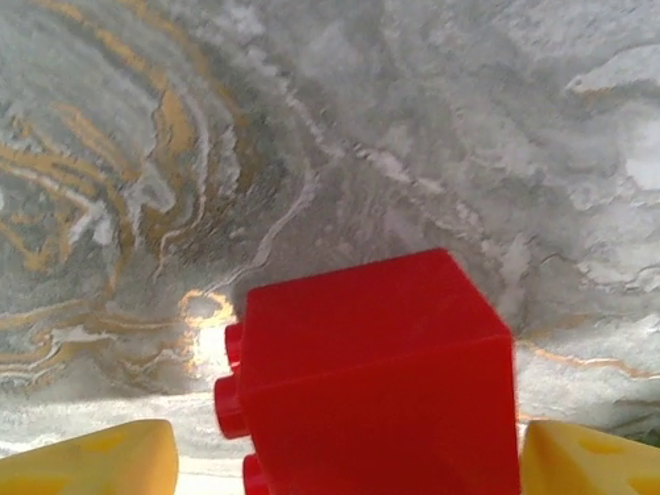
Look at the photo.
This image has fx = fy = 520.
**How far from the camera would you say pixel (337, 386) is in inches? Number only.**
2.6

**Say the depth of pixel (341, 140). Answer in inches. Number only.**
3.5

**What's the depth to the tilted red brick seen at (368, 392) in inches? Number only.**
2.6

